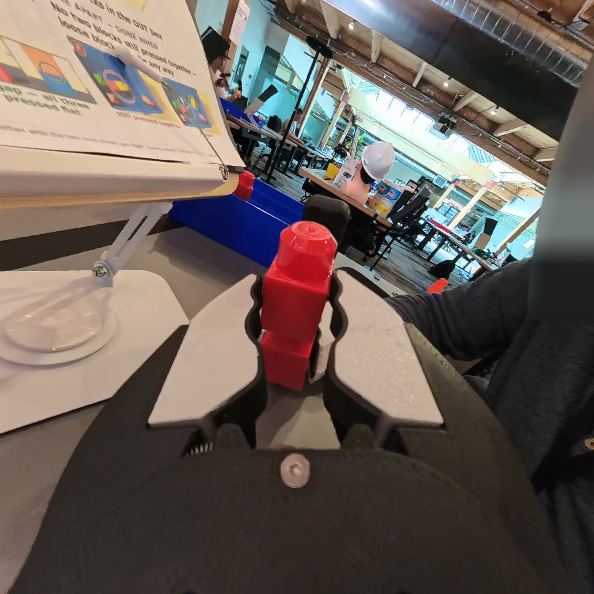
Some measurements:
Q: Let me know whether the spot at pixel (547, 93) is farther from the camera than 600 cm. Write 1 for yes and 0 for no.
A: 0
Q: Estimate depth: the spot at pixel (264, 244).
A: Depth: 47.6 cm.
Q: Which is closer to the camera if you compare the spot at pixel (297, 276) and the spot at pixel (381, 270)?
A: The spot at pixel (297, 276), by the look of it.
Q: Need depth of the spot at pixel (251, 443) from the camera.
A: About 23.1 cm from the camera.
